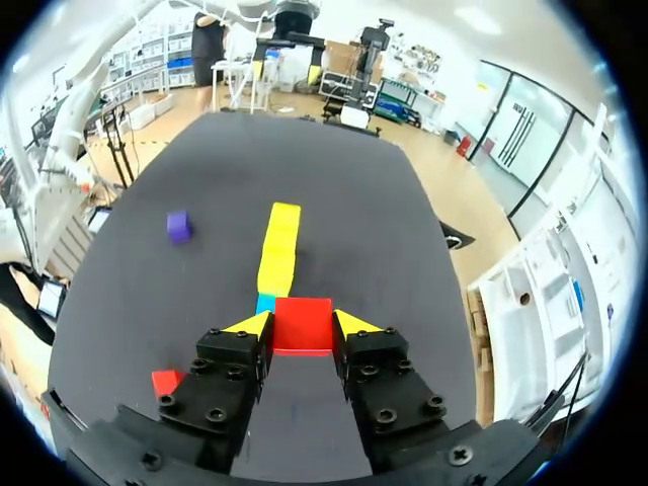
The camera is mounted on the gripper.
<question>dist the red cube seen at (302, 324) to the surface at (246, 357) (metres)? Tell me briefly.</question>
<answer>Approximately 0.044 meters.</answer>
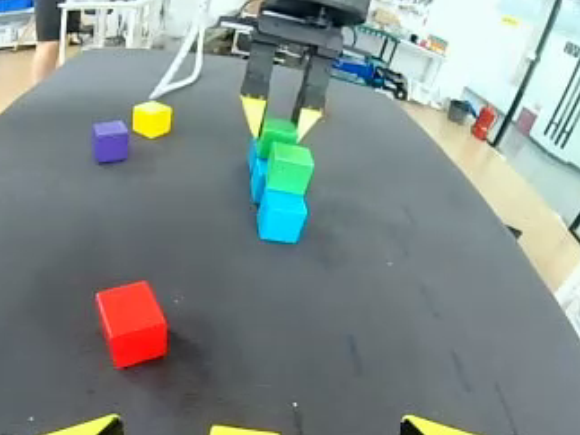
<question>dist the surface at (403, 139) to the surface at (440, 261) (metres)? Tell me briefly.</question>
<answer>Approximately 0.320 meters.</answer>
